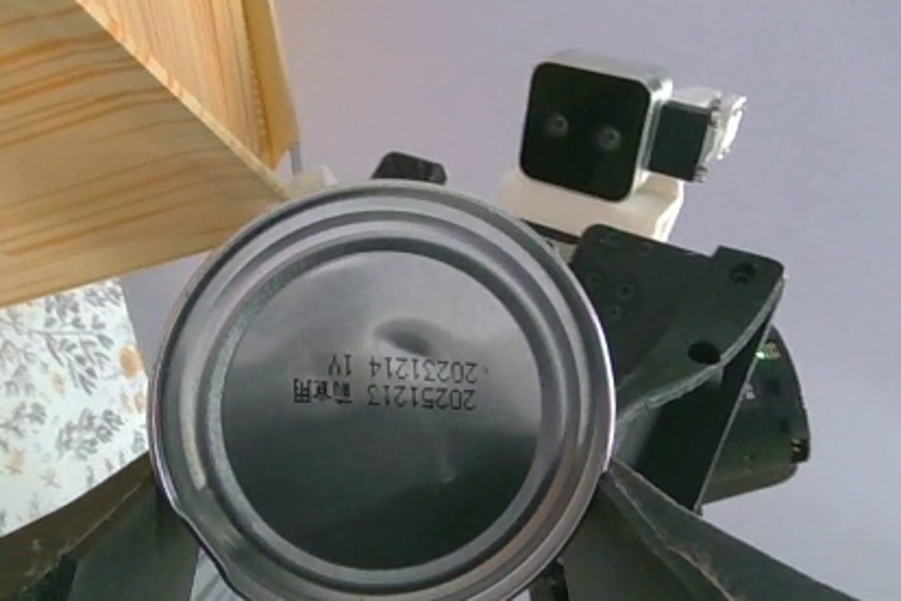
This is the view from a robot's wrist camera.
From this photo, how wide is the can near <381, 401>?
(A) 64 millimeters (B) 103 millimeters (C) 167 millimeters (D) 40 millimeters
(A) 64 millimeters
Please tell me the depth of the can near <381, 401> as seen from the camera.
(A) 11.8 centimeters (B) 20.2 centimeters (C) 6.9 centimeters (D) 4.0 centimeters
(A) 11.8 centimeters
